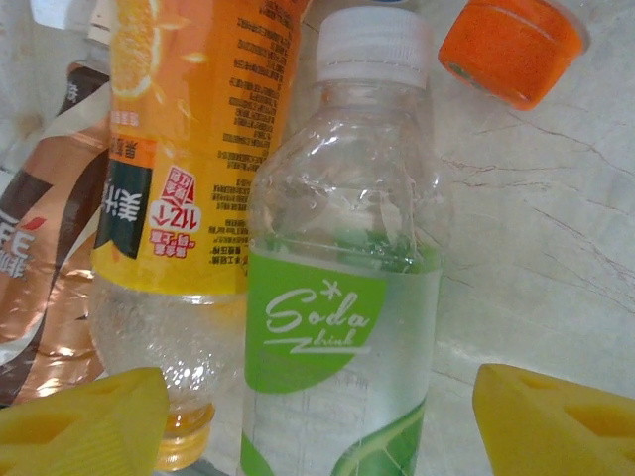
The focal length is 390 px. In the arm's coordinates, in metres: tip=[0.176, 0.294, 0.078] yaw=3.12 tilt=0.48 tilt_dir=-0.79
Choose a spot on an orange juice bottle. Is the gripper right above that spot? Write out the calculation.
Orange juice bottle: pixel (189, 149)
Where the gripper would land: (329, 371)
Error right in the image ≈ -0.042 m
Error up in the image ≈ 0.058 m
Image right, in the arm's axes = (cos(yaw), sin(yaw)) = (cos(3.12), sin(3.12)) = (-1.000, 0.022)
Image up, in the arm's axes = (-sin(yaw), cos(yaw)) = (-0.022, -1.000)
Move = error right * image right + error up * image up = -0.042 * (-1.000, 0.022) + 0.058 * (-0.022, -1.000) = (0.041, -0.059) m
Target = tip + move = (0.176, 0.294) + (0.041, -0.059) = (0.217, 0.235) m
Distance to move = sqrt(0.041^2 + (-0.059)^2) = 0.072 m
Lined up (within 0.02 m)? 0.072 >= 0.02, so no
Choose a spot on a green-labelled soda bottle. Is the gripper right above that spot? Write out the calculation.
Green-labelled soda bottle: pixel (337, 297)
Where the gripper would land: (329, 371)
Error right in the image ≈ 0.002 m
Error up in the image ≈ 0.019 m
Image right, in the arm's axes = (cos(yaw), sin(yaw)) = (cos(3.12), sin(3.12)) = (-1.000, 0.022)
Image up, in the arm's axes = (-sin(yaw), cos(yaw)) = (-0.022, -1.000)
Move = error right * image right + error up * image up = 0.002 * (-1.000, 0.022) + 0.019 * (-0.022, -1.000) = (-0.002, -0.019) m
Target = tip + move = (0.176, 0.294) + (-0.002, -0.019) = (0.174, 0.275) m
Distance to move = sqrt((-0.002)^2 + (-0.019)^2) = 0.019 m
Lined up (within 0.02 m)? 0.019 < 0.02, so yes
